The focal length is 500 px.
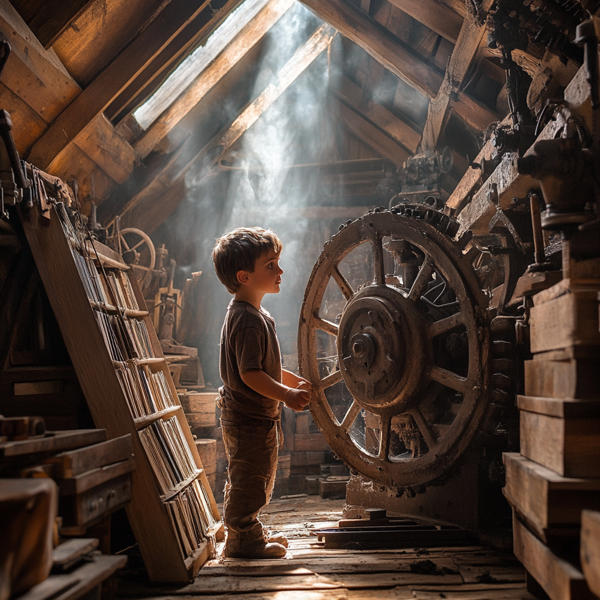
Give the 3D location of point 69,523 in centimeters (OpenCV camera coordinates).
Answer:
(-72, 70, 156)

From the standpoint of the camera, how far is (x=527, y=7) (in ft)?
8.04

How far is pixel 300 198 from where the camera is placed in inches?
297

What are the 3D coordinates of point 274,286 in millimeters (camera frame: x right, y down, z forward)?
(-141, -73, 2764)

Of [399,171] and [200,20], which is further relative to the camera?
[399,171]

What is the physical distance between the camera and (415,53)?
4.53m

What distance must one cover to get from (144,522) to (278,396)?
80 centimetres

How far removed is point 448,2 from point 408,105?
1.93m

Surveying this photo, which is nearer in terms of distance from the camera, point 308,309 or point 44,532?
point 44,532

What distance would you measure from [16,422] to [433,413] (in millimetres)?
2160

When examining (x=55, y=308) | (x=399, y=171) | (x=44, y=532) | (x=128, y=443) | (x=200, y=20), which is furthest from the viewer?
(x=399, y=171)

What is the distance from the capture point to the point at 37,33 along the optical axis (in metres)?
3.06

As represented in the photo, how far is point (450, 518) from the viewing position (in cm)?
272

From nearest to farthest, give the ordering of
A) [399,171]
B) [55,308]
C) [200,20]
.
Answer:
[55,308] < [200,20] < [399,171]

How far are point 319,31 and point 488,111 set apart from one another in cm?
338

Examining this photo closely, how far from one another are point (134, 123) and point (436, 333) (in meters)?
3.72

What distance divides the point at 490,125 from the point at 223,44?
3.28 m

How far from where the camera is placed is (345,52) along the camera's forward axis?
645 cm

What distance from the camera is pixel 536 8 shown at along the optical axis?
7.74 feet

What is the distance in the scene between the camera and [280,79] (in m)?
6.60

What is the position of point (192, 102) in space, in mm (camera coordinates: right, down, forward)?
(-1155, -2124, 5375)

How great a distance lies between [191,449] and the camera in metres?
3.27

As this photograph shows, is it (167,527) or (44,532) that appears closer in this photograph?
(44,532)
